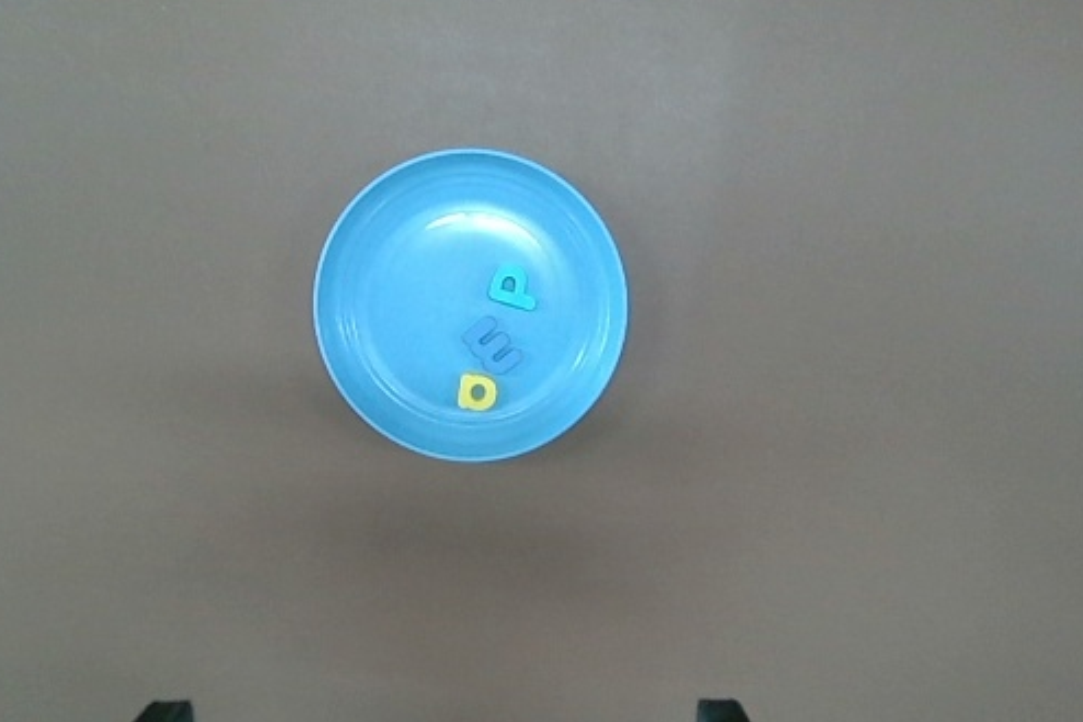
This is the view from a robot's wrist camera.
<question>Tell me the width of the blue plate in the real world.
[A] 132 millimeters [B] 196 millimeters</question>
<answer>B</answer>
<question>Give me the depth of the blue plate.
[A] 104 millimeters [B] 181 millimeters [C] 315 millimeters [D] 548 millimeters</question>
<answer>D</answer>
